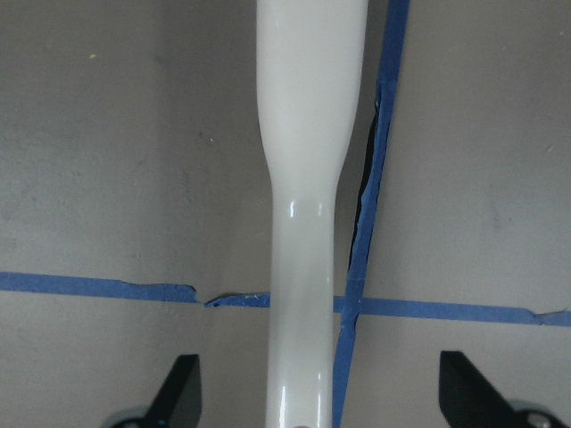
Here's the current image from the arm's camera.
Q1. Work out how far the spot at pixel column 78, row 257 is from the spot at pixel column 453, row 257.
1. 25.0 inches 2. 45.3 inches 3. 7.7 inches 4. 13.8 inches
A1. 3

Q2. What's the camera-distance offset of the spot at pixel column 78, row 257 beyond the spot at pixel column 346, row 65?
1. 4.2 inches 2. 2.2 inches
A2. 2

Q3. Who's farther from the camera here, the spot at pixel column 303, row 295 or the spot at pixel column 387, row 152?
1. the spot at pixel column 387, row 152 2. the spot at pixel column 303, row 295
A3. 1

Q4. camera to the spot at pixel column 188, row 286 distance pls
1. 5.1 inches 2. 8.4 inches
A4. 2

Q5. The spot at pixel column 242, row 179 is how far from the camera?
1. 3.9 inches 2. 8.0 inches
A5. 2

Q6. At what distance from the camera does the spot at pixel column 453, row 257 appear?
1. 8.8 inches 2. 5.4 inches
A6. 1

